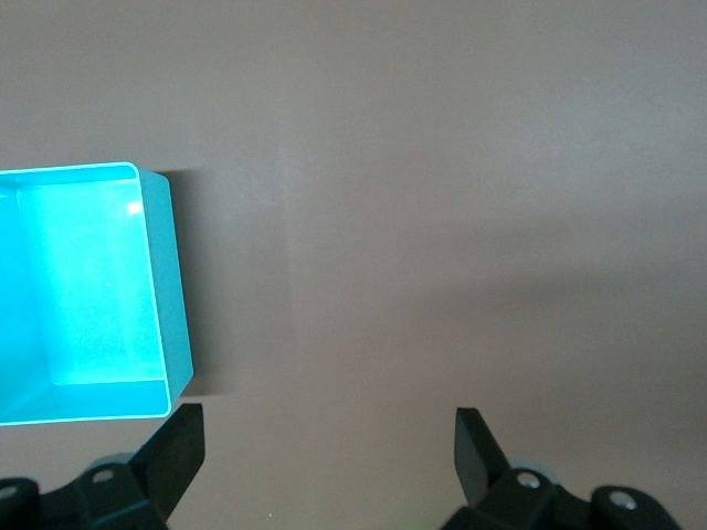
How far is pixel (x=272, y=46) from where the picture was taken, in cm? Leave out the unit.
56.8
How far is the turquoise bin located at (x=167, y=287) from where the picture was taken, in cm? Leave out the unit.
56.4
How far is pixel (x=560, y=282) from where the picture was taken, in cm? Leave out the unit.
61.0
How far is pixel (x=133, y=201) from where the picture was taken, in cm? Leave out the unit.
60.4
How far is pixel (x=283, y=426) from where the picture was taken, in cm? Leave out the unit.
65.3
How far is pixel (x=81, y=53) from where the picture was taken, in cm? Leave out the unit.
57.3
